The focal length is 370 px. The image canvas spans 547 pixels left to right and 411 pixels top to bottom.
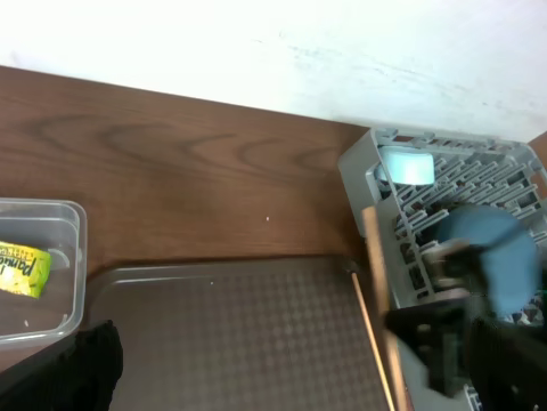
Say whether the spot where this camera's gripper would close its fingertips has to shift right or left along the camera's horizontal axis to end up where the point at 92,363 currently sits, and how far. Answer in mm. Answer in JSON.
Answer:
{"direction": "left", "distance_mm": 44}

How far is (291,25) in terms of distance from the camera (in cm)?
53.2

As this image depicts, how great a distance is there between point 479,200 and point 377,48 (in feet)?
1.39

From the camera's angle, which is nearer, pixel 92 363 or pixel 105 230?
pixel 92 363

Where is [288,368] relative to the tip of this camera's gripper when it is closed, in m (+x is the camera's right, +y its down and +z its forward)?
(0.017, 0.181, 0.393)

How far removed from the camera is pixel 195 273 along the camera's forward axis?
0.49m

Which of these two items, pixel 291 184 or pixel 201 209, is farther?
pixel 291 184

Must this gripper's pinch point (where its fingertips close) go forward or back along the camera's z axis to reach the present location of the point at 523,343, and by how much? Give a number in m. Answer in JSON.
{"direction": "back", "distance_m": 0.022}

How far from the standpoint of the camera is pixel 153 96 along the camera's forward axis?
605 mm

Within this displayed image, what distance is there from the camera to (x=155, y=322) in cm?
45.3

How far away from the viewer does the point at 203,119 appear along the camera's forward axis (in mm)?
623

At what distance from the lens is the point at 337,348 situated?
1.730ft

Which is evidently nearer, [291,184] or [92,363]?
[92,363]

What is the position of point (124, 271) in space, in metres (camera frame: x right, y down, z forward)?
(-0.182, 0.080, 0.461)

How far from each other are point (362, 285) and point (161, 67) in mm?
463

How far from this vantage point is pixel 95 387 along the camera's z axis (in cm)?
8.6

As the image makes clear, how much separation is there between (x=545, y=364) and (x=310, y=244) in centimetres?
52.6

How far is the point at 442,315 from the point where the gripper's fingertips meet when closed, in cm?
29.0

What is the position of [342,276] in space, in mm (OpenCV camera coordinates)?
(110, 113, 585)

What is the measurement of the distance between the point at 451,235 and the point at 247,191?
339 mm

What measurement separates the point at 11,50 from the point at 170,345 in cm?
44.6

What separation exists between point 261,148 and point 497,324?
0.58 meters

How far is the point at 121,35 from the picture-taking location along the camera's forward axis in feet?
1.68

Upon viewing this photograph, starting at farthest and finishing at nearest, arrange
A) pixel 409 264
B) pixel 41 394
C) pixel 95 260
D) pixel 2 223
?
pixel 409 264 → pixel 95 260 → pixel 2 223 → pixel 41 394

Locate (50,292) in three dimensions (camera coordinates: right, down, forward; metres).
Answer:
(-0.249, 0.098, 0.423)

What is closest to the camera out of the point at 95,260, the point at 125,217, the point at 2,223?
the point at 2,223

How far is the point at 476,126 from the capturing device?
2.735 feet
